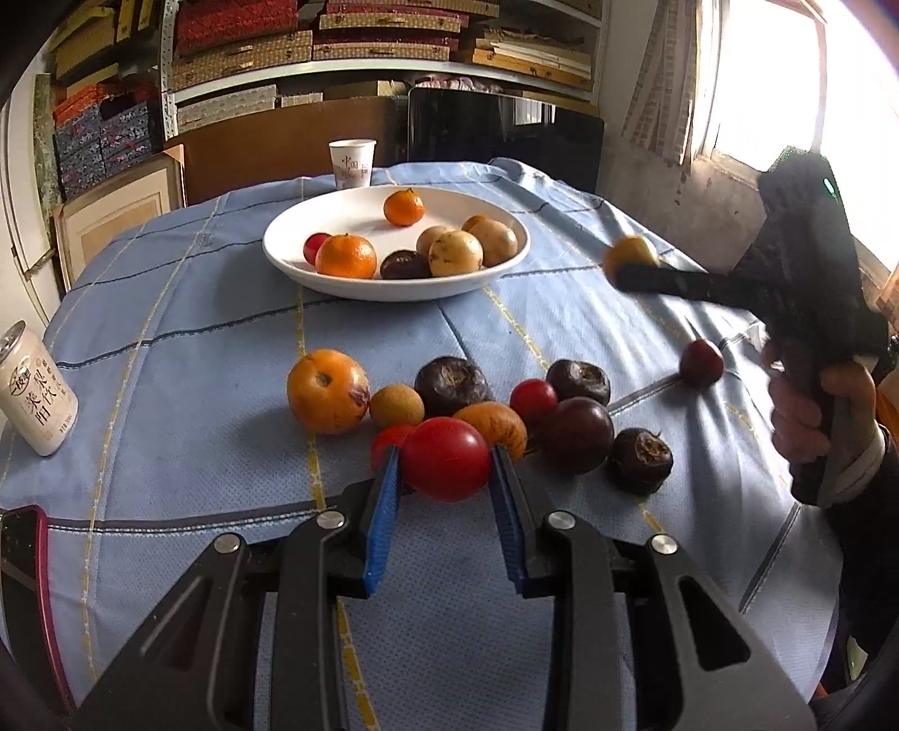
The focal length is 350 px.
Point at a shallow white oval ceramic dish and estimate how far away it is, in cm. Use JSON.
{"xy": [293, 270], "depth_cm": 22.7}
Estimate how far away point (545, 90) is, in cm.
117.5
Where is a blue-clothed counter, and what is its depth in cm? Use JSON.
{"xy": [197, 315], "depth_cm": 24.1}
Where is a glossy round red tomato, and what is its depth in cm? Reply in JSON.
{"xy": [445, 459], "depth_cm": 11.0}
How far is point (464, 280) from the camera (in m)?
0.236
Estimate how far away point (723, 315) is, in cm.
31.4
